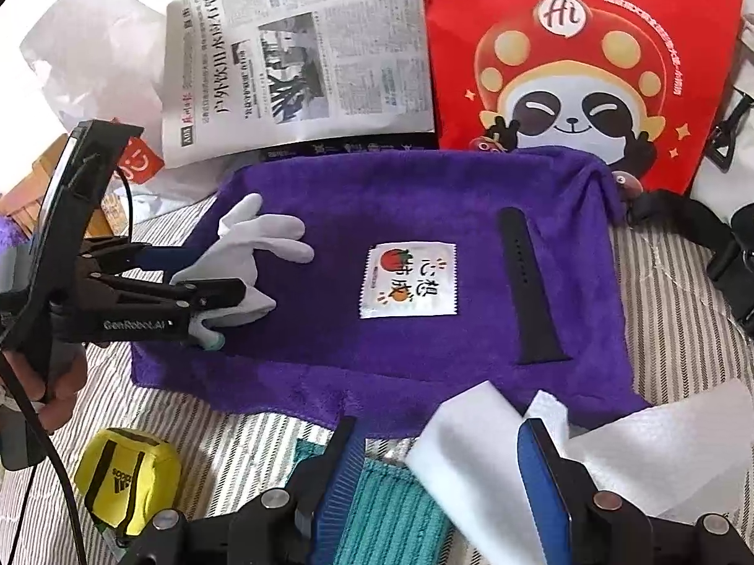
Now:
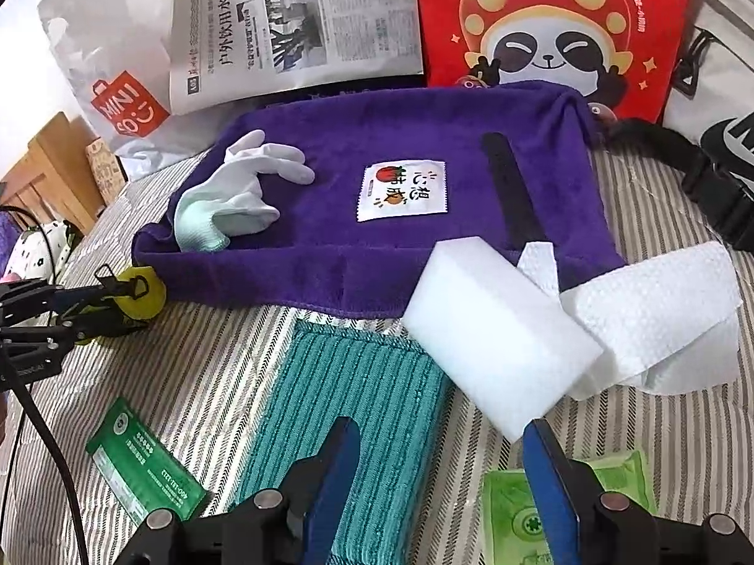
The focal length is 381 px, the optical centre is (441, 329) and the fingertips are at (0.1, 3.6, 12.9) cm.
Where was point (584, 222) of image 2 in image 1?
[603, 348]
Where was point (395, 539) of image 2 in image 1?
out of view
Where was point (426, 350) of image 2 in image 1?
[429, 491]
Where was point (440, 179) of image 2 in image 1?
[450, 269]
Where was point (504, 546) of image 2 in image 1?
out of view
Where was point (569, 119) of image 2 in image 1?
[593, 198]
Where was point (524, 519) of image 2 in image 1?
out of view
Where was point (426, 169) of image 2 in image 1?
[435, 256]
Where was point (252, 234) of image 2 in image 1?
[248, 325]
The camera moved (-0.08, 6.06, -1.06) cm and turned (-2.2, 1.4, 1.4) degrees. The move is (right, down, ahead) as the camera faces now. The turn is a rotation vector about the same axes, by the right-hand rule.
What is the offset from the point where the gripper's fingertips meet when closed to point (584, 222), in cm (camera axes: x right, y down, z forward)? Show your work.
Same point in image 1: (603, 348)
Lens distortion: too large to triangulate
Estimated depth ≈ 20.8 cm
Right of the camera ≈ 8.5 cm
Down from the camera ≈ -6.4 cm
From the fingertips = (right, down, depth) - fingertips = (8.5, -6.4, 20.8) - (0.1, 3.6, 12.9) = (8.4, -10.0, 7.9) cm
If I closed now, would that point be between the fingertips? no
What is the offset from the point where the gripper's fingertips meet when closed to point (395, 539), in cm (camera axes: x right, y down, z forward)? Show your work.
Same point in image 1: out of view, so can't triangulate
Estimated depth ≈ 14.1 cm
Right of the camera ≈ -1.9 cm
Down from the camera ≈ 8.8 cm
From the fingertips = (right, down, depth) - fingertips = (-1.9, 8.8, 14.1) - (0.1, 3.6, 12.9) = (-2.0, 5.2, 1.2) cm
If I closed now, would that point be between the fingertips? no
